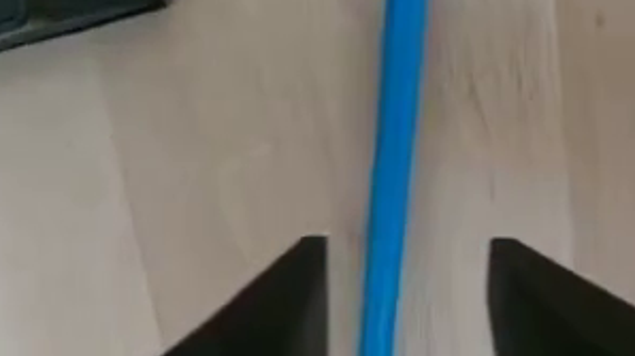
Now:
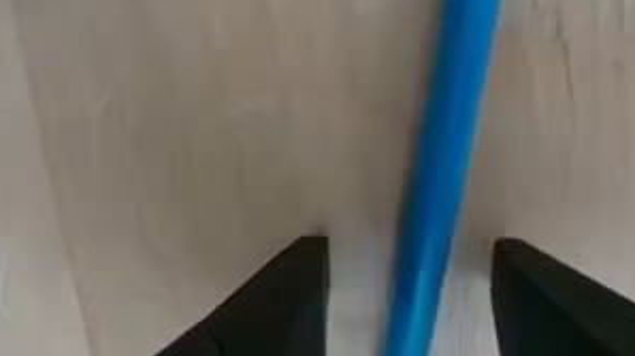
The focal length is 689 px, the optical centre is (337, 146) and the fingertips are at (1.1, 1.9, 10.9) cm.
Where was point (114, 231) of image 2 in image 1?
[173, 243]
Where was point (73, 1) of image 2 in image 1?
[139, 88]
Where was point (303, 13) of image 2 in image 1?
[286, 87]
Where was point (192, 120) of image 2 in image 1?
[219, 164]
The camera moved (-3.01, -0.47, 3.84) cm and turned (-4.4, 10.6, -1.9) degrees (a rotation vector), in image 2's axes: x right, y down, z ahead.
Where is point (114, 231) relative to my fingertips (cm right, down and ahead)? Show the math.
Same point in image 1: (173, 243)
Lens distortion: small
With the camera's turn undone = (173, 243) rotated by (4.4, -10.6, 1.9) degrees = (30, 186)
Disparity in x = 30 - 114 = -84 px
Pixels from centre = 30 - 337 = -307 px
Depth = (focal length * move right - pixels from centre * move ahead) / disparity = (689 * (-3.01) - (-307) * 3.84) / (-84) = (-2073.89 - (-1178.88)) / (-84) = -895.01 / (-84) = 10.7 cm
Right of the camera = (x - centre x) * depth / focal length = (114 - 337) * 10.7 / 689 = -3.5 cm
Down from the camera = (y - centre y) * depth / focal length = (231 - 146) * 10.7 / 689 = 1.3 cm
Offset = (right, down, depth) - fingertips = (-3.5, 1.3, 10.7) - (1.1, 1.9, 10.9) = (-4.6, -0.6, -0.2) cm
Between the fingers? maybe
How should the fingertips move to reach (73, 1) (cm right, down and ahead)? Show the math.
Same point in image 1: (139, 88)
Lens distortion: small
With the camera's turn undone = (139, 88) rotated by (4.4, -10.6, 1.9) degrees = (-8, 18)
Disparity in x = -8 - 73 = -81 px
Pixels from centre = -8 - 337 = -345 px
Depth = (focal length * move right - pixels from centre * move ahead) / disparity = (689 * (-3.01) - (-345) * 3.84) / (-81) = (-2073.89 - (-1324.8)) / (-81) = -749.09 / (-81) = 9.2 cm
Right of the camera = (x - centre x) * depth / focal length = (73 - 337) * 9.2 / 689 = -3.5 cm
Down from the camera = (y - centre y) * depth / focal length = (1 - 146) * 9.2 / 689 = -1.9 cm
Offset = (right, down, depth) - fingertips = (-3.5, -1.9, 9.2) - (1.1, 1.9, 10.9) = (-4.6, -3.8, -1.7) cm
Between the fingers? no
